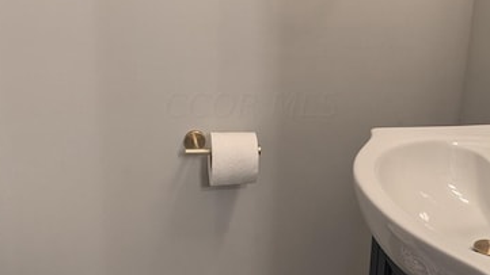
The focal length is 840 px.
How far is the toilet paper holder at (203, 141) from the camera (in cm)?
206.4
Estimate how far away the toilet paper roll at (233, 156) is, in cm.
201.8
